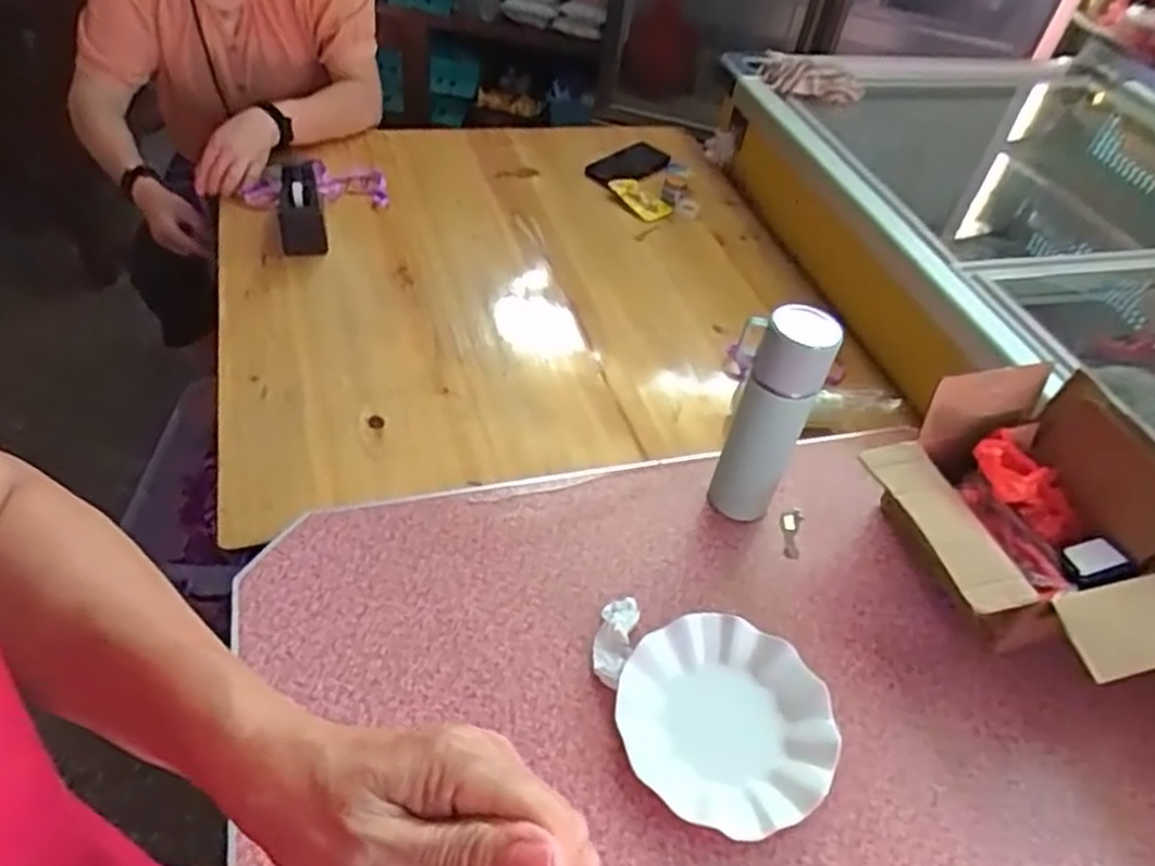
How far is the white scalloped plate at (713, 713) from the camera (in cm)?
67.8
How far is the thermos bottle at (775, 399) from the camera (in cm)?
77.7
